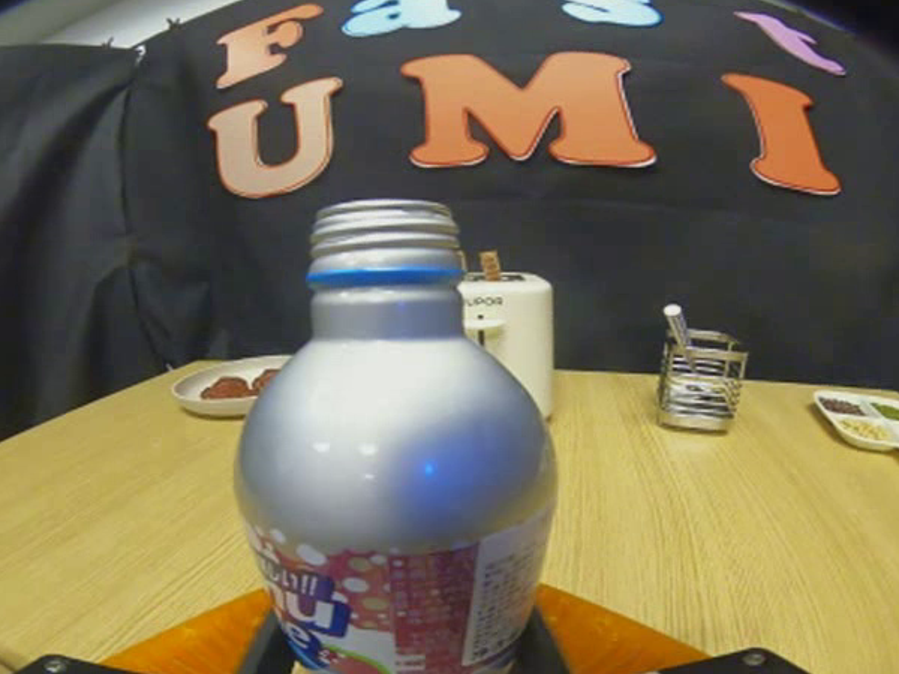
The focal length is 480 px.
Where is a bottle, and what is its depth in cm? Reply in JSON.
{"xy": [394, 448], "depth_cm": 8.0}
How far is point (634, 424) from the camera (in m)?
0.48
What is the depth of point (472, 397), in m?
0.09
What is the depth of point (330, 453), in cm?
8.2
